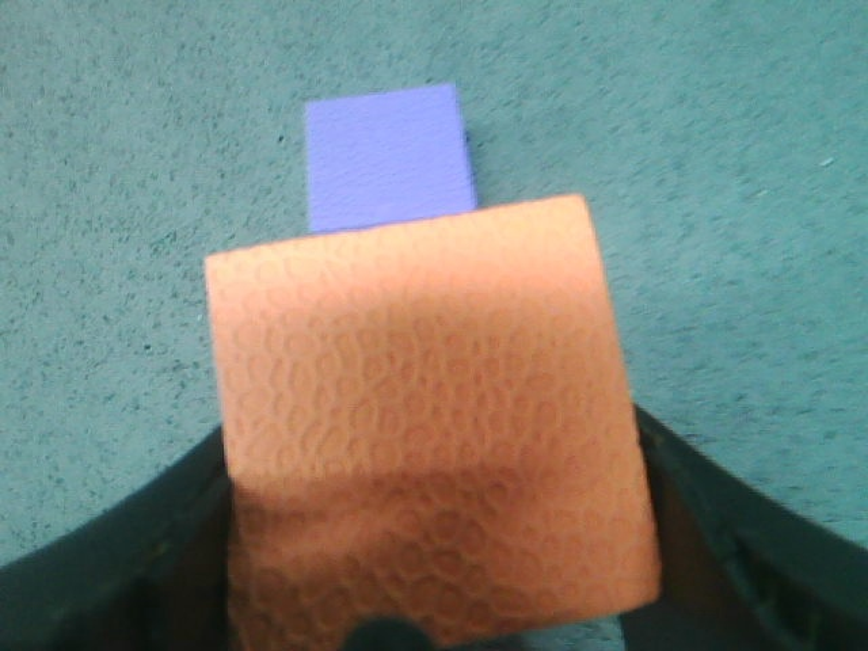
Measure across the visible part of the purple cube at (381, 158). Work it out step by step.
True size ~ 6.0 cm
Opposite edges: (307, 168), (467, 148)
Apparent size = sqrt((467 - 307)**2 + (168 - 148)**2) = 161 px
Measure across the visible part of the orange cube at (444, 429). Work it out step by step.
True size ~ 5.7 cm
Opposite edges: (227, 464), (630, 400)
Apparent size = sqrt((630 - 227)**2 + (464 - 400)**2) = 408 px
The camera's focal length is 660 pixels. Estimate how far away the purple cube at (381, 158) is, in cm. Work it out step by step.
Depth = focal length * true size / apparent size = 660 * 6.0 / 161 = 24.6 cm
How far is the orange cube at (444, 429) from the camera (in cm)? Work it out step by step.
Depth = focal length * true size / apparent size = 660 * 5.7 / 408 = 9.2 cm
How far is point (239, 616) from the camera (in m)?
0.09
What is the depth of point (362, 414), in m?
0.09
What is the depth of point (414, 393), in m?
0.09
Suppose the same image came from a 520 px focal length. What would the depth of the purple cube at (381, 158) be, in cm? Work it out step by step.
Depth = focal length * true size / apparent size = 520 * 6.0 / 161 = 19.4 cm
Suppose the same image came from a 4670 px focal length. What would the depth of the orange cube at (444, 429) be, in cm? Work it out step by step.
Depth = focal length * true size / apparent size = 4670 * 5.7 / 408 = 65.2 cm
